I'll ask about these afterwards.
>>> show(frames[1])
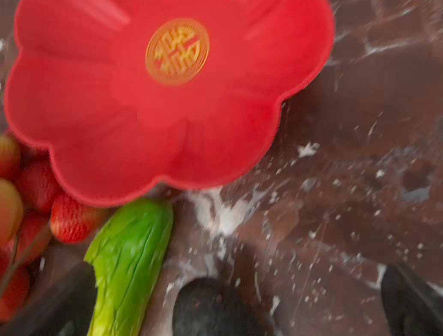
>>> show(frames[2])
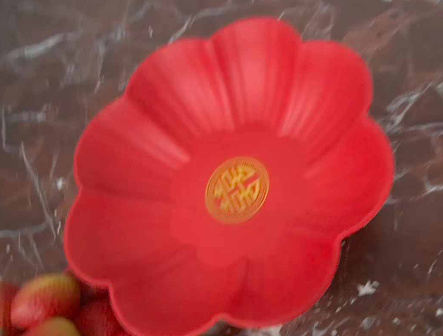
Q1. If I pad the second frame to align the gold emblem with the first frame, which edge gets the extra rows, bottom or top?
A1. bottom

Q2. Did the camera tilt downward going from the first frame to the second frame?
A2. no

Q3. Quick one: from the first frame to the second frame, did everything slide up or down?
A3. down

